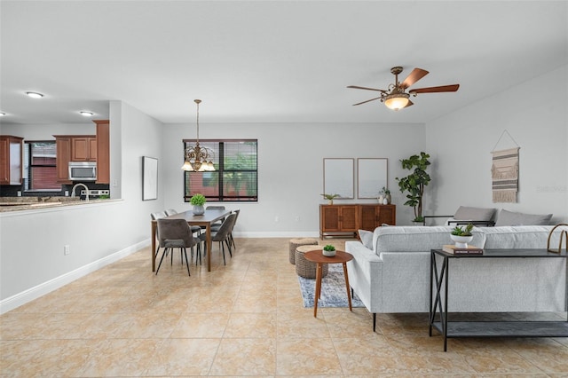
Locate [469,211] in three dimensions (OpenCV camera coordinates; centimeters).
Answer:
(309, 38, 459)

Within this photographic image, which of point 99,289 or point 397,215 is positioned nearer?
point 99,289

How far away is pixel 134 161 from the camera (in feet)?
16.8

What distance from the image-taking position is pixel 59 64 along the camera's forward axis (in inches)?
129

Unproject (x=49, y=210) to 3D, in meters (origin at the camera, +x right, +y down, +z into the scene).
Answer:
(-2.77, 0.26, 3.26)

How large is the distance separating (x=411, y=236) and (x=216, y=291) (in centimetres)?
222

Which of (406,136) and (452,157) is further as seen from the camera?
(406,136)

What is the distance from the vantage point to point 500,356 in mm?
1992

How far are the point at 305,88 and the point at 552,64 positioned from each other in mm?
3008

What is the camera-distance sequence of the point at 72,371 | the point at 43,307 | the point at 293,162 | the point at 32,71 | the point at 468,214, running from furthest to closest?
the point at 293,162
the point at 468,214
the point at 32,71
the point at 43,307
the point at 72,371

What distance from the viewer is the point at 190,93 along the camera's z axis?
433 cm

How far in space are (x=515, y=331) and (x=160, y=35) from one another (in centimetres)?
391

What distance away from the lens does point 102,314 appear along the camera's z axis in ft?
8.73

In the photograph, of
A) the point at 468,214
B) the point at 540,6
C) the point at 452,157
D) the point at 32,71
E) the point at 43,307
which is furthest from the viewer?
the point at 452,157

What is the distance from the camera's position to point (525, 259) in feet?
7.02

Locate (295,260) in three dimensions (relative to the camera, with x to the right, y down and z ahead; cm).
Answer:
(16, 98, 378)

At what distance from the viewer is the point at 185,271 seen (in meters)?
3.97

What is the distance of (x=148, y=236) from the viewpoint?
5.68 m

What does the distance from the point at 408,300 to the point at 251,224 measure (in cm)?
465

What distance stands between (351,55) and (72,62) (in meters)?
3.24

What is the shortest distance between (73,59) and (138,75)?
68cm

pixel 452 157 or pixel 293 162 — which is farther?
pixel 293 162

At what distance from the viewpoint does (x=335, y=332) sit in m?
2.31
